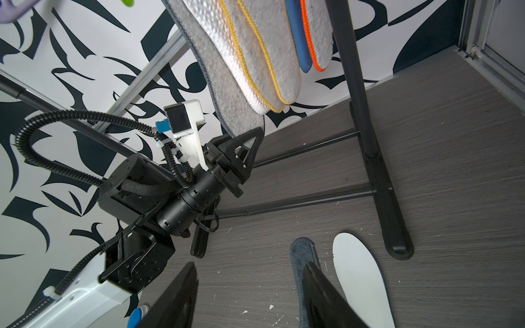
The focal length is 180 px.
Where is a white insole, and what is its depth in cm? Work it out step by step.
Location: (358, 271)
Endpoints: (343, 289), (381, 275)
Span in pixels = √((381 − 343)² + (289 − 275)²) = 40 px
Real span ≈ 7.2 cm
Depth = focal length × real span / span in pixels = 180 × 7.2 / 40 = 32.4 cm
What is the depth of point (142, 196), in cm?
23.2
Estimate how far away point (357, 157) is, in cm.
46.3
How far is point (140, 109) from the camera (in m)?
0.697
